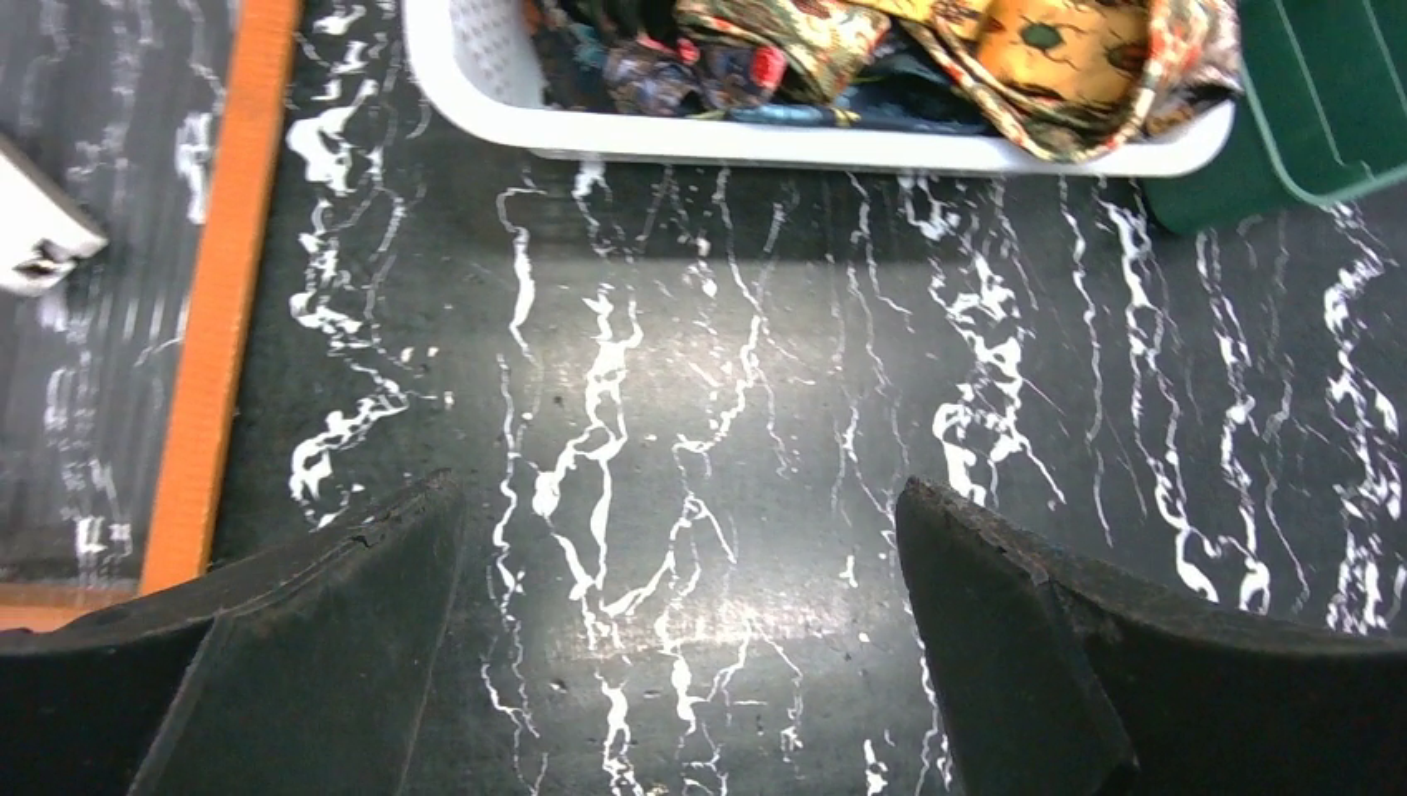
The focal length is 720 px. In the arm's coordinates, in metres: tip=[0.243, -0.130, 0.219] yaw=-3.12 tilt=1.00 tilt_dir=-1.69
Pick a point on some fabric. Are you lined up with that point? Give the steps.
Fabric: pixel (828, 32)
Spot straight below the gripper: (591, 486)
Gap right in the picture ≈ 0.084 m
Gap up in the picture ≈ 0.185 m
Picture right, in the arm's axes = (cos(yaw), sin(yaw)) = (cos(-3.12), sin(-3.12)) = (-1.000, -0.022)
Picture up, in the arm's axes = (-sin(yaw), cos(yaw)) = (0.022, -1.000)
Move = gap right * picture right + gap up * picture up = 0.084 * (-1.000, -0.022) + 0.185 * (0.022, -1.000) = (-0.080, -0.187) m
New position = tip + move = (0.243, -0.130) + (-0.080, -0.187) = (0.163, -0.317) m
Distance to move = sqrt((-0.080)^2 + (-0.187)^2) = 0.203 m
Lined up (within 0.02 m)? 0.203 >= 0.02, so no
